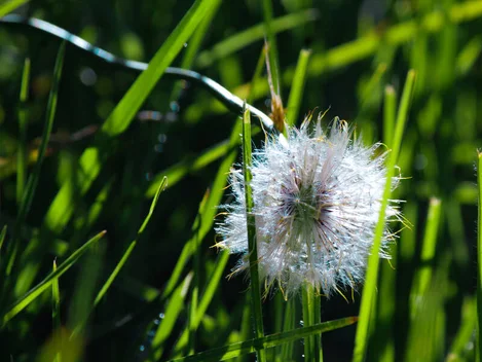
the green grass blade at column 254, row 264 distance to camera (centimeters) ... 19.6
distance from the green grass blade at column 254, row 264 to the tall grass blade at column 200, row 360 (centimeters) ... 2.1
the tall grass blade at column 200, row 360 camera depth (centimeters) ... 19.8
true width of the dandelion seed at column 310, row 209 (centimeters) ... 3.6
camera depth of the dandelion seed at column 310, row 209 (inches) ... 8.3
